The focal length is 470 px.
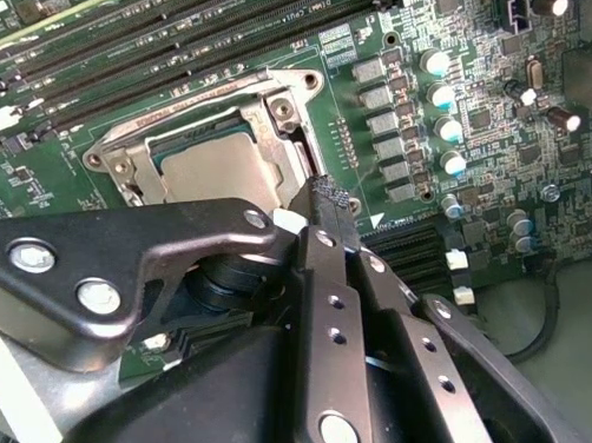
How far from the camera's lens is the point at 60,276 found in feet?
0.225

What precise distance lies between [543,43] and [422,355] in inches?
5.39

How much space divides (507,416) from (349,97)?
0.123m

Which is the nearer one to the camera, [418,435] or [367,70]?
[418,435]

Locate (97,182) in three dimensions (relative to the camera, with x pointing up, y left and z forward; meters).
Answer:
(0.017, 0.084, 0.195)

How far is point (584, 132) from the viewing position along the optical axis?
18.6 cm

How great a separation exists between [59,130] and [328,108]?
0.105 m

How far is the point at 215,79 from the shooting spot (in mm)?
175

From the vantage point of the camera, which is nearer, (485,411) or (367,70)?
(485,411)

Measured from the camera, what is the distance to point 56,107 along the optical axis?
176 millimetres

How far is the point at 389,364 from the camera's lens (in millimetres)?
92

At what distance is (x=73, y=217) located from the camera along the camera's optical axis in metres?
0.082

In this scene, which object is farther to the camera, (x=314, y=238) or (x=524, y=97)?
(x=524, y=97)

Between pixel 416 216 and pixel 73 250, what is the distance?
0.157 m

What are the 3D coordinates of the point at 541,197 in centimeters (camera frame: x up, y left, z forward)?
(1.0, -10.4, 20.0)

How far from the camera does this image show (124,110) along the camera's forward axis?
0.587ft

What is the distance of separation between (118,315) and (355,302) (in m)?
0.048

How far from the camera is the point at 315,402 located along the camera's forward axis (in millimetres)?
65

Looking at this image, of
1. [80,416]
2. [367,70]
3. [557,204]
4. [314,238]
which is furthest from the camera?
[557,204]

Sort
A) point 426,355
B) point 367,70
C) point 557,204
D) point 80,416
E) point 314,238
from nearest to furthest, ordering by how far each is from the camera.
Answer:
point 80,416 → point 426,355 → point 314,238 → point 367,70 → point 557,204

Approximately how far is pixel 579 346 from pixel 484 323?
0.038 m

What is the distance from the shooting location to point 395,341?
9.4 centimetres

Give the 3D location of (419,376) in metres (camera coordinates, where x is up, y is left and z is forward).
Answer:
(-0.028, -0.022, 0.083)
